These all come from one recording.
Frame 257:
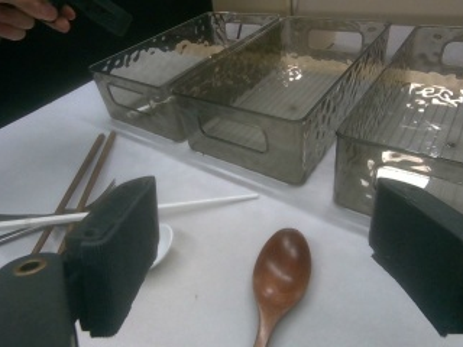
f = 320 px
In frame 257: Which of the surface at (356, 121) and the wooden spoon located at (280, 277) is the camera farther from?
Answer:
The surface at (356, 121).
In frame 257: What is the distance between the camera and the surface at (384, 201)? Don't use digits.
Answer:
Nine centimetres.
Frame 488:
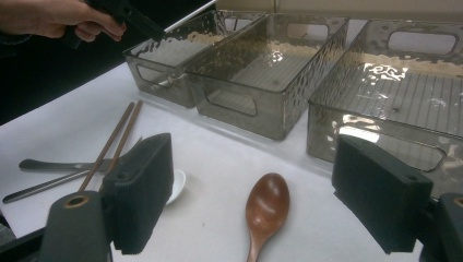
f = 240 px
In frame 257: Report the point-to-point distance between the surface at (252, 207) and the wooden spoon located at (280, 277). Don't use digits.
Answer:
Nine centimetres.
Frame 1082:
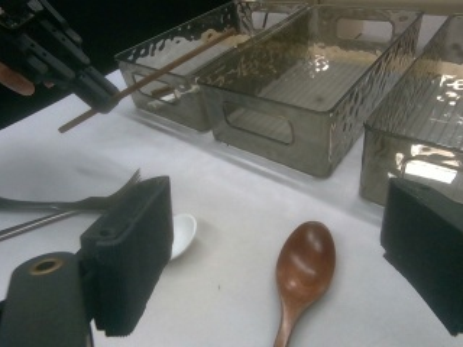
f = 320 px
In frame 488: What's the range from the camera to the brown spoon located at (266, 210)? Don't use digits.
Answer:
Twenty-two centimetres.
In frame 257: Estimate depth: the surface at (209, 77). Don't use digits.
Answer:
Thirty-nine centimetres.
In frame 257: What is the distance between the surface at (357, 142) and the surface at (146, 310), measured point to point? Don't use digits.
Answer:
Twenty centimetres.
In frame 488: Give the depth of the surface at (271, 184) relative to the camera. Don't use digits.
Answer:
Twenty-four centimetres.
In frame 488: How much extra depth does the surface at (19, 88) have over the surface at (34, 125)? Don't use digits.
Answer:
Eight centimetres.
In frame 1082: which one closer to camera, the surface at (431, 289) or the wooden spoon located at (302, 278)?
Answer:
The surface at (431, 289).
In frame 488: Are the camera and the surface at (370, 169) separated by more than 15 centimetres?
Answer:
No.
